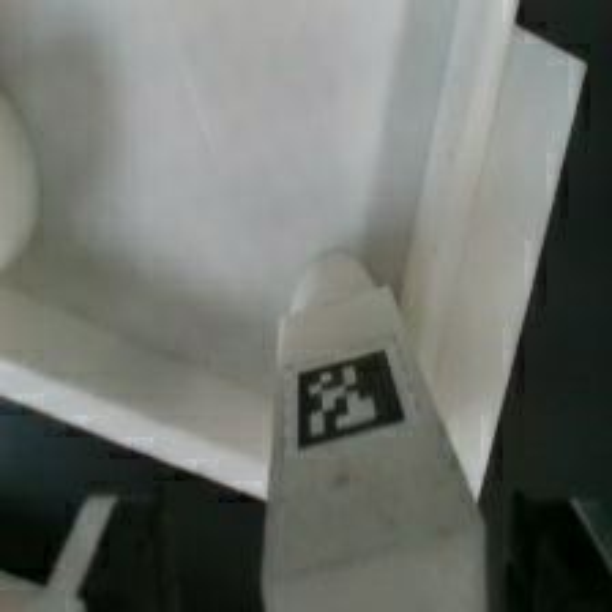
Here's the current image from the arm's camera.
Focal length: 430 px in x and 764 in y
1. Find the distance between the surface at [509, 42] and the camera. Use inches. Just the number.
4.3
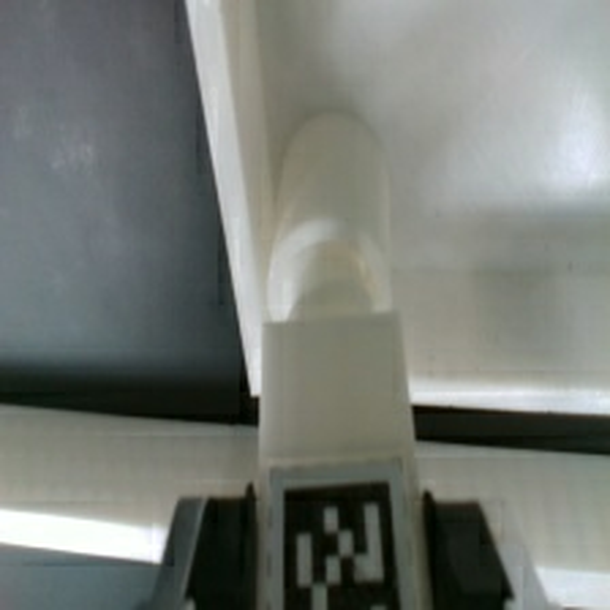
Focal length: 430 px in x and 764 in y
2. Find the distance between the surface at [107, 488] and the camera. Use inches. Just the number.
7.6
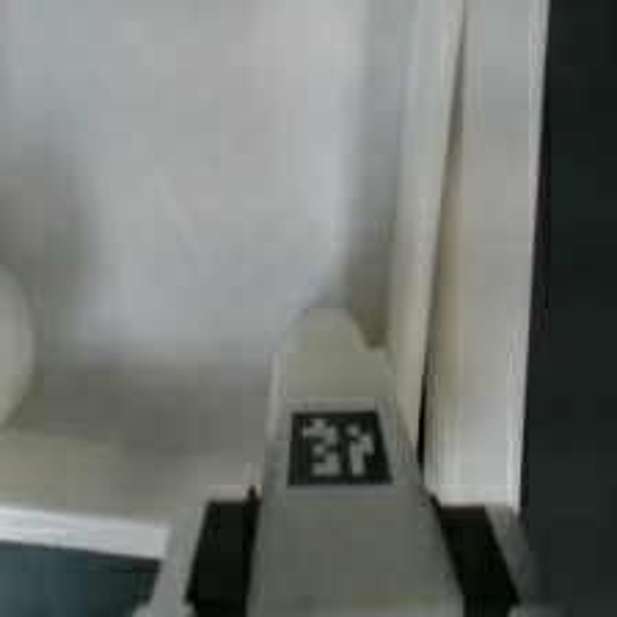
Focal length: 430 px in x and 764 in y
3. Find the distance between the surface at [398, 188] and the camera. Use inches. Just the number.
5.6
